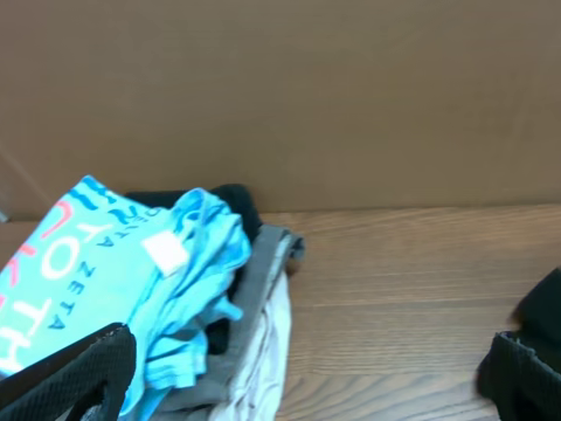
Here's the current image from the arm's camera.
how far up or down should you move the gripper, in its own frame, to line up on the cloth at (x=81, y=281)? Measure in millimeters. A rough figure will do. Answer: down 122mm
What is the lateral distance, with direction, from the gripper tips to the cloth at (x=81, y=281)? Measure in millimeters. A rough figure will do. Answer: left 198mm
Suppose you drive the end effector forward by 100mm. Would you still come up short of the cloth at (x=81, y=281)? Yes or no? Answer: yes
